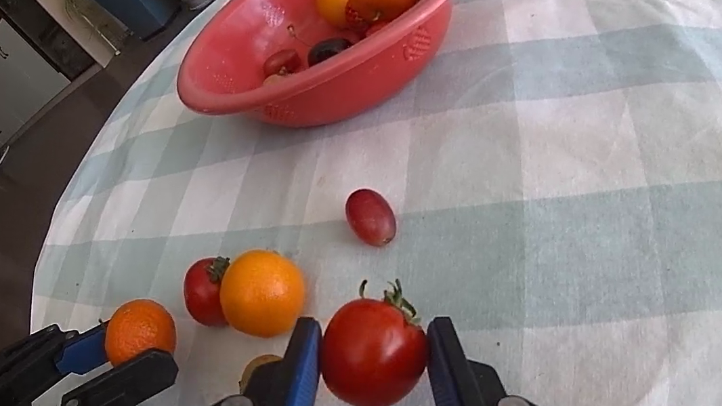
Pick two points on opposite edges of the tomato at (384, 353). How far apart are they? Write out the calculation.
Real size ≈ 3.1 cm
Endpoints: (336, 311), (417, 382)
Size in pixels = √((417 − 336)² + (382 − 311)²) = 108 px
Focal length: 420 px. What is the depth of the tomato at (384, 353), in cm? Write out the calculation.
Distance = focal length × real size ÷ size in pixels = 420 × 3.1 ÷ 108 = 12.1 cm
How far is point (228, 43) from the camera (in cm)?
26.7
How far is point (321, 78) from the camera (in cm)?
16.4
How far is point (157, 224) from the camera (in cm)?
26.5
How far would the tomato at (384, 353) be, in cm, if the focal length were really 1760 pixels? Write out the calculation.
Distance = focal length × real size ÷ size in pixels = 1760 × 3.1 ÷ 108 = 50.5 cm
